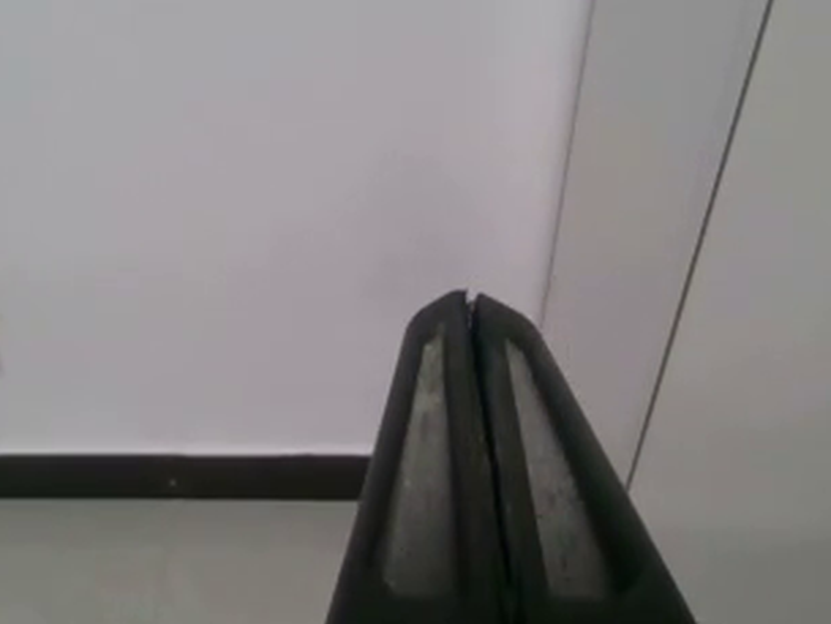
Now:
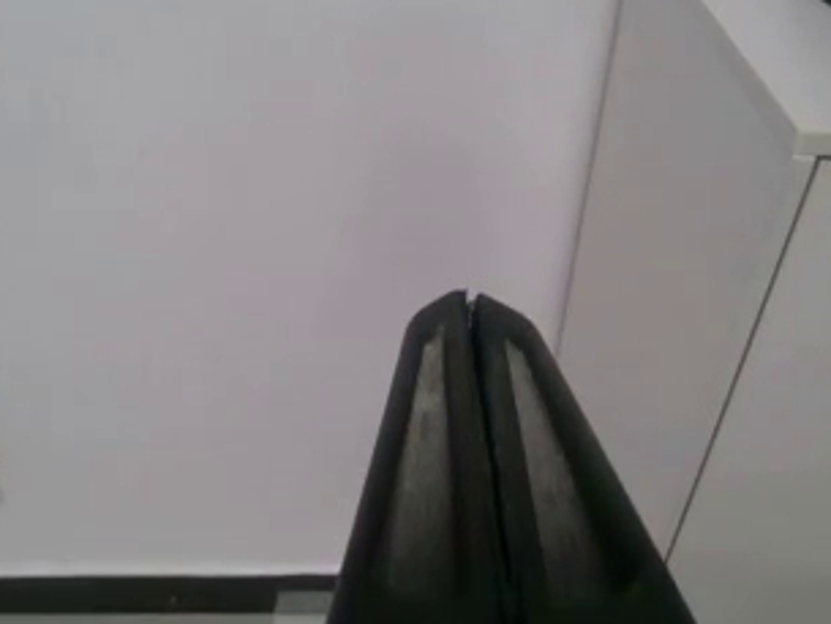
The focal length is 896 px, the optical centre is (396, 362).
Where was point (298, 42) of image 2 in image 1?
out of view
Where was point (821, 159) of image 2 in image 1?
out of view
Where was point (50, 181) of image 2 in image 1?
out of view
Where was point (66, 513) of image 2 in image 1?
[65, 383]
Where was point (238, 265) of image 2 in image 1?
[239, 91]
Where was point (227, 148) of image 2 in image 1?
out of view
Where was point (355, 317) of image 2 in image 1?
[357, 153]
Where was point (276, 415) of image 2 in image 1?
[277, 268]
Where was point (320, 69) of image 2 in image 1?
out of view
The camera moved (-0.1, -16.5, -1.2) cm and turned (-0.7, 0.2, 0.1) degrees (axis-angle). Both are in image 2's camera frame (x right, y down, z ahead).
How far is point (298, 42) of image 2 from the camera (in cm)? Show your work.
Match in image 1: out of view, so can't triangulate
Depth ≈ 67.4 cm
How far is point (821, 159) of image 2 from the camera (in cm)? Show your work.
Match in image 1: out of view, so can't triangulate
Depth ≈ 38.2 cm
